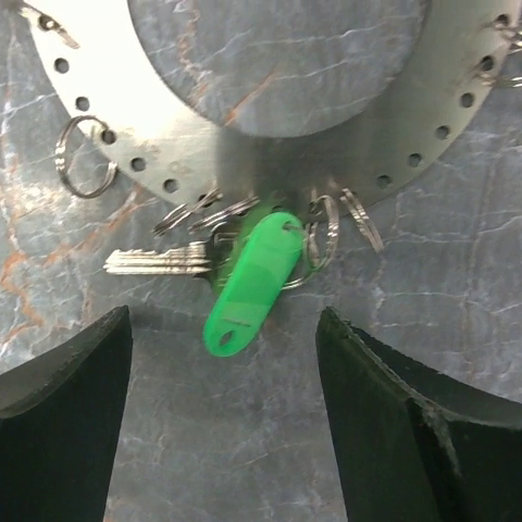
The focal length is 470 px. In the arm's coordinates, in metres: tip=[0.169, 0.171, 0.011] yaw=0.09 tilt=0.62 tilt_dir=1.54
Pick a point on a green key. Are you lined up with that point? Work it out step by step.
Green key: at (258, 269)
Spot straight below the gripper: (223, 315)
Offset right in the image ≈ 0.010 m
Offset up in the image ≈ 0.018 m
Image right, in the arm's axes = (cos(yaw), sin(yaw)) = (cos(0.09), sin(0.09)) = (0.996, 0.090)
Image up, in the arm's axes = (-sin(yaw), cos(yaw)) = (-0.090, 0.996)
Move = offset right · image right + offset up · image up = 0.010 · (0.996, 0.090) + 0.018 · (-0.090, 0.996) = (0.008, 0.019) m
New position = tip + move = (0.169, 0.171) + (0.008, 0.019) = (0.177, 0.190) m
Length of the move = √(0.008² + 0.019²) = 0.021 m
Lined up (within 0.02 m)? 0.021 ≥ 0.02, so no
